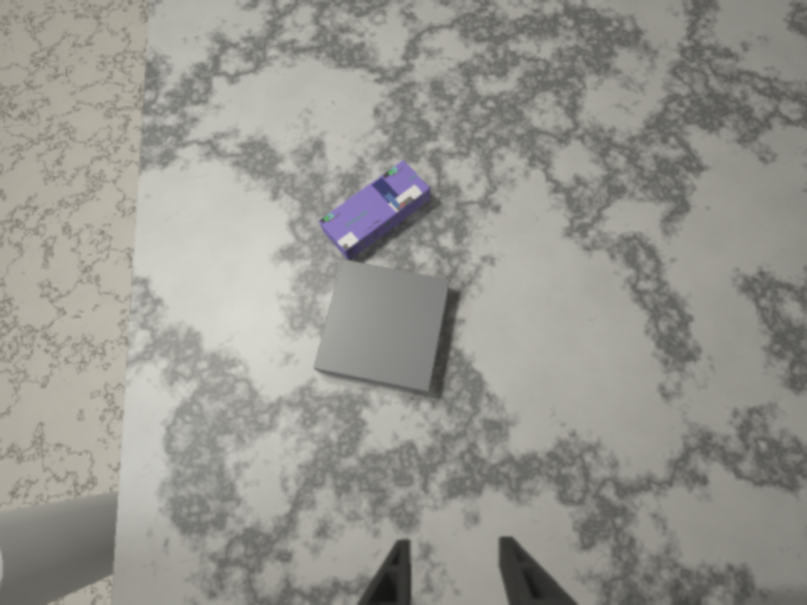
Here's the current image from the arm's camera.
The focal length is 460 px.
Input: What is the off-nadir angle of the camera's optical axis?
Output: Approx. 17°.
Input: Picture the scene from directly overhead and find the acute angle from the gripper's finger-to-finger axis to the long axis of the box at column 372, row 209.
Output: Approx. 39°.
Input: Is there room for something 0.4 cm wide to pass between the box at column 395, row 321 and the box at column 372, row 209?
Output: Yes.
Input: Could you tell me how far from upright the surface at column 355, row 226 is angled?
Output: Approx. 90°.
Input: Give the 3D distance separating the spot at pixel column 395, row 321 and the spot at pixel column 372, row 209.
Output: Approx. 11.2 cm.
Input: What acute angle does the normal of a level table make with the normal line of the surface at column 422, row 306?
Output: Approx. 0°.
